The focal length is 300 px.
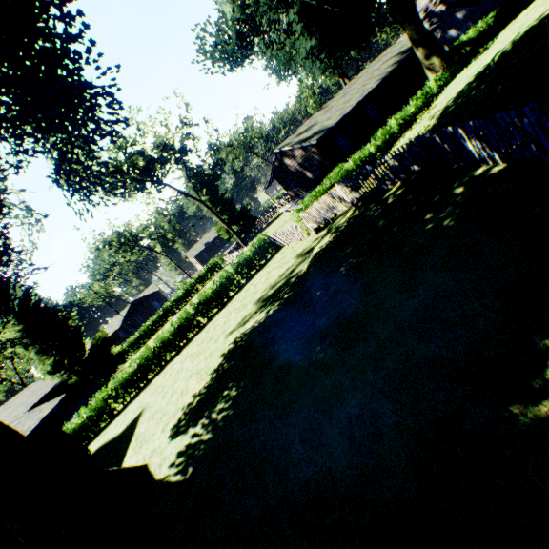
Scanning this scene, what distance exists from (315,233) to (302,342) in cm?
1117

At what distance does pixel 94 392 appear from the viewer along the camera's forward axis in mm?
40759

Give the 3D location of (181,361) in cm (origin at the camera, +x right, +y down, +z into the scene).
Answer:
(-609, 577, 1991)

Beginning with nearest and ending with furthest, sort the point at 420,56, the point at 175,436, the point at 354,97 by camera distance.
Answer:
1. the point at 175,436
2. the point at 420,56
3. the point at 354,97

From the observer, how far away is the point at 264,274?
2258 cm

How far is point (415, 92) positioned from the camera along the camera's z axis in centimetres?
3256

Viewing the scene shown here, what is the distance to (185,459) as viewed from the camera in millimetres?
9357

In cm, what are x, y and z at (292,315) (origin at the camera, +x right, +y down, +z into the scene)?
(72, 165, 1223)

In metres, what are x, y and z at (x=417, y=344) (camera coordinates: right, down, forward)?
(2.81, 1.38, 5.92)

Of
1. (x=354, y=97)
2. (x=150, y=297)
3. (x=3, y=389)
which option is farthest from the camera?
(x=150, y=297)

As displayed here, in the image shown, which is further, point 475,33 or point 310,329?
point 475,33

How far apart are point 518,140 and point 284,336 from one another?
332 inches

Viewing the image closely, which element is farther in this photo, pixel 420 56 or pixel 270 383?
pixel 420 56

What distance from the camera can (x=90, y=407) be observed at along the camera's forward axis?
69.9 feet

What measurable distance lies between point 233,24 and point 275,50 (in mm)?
6604

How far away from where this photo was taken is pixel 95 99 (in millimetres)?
12118

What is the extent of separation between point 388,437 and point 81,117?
15.2m

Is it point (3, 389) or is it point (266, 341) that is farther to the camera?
point (3, 389)

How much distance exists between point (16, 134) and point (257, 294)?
13456mm

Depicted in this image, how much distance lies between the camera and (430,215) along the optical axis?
832cm

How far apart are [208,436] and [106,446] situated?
1160cm

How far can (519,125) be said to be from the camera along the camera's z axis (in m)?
5.83

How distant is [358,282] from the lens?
364 inches
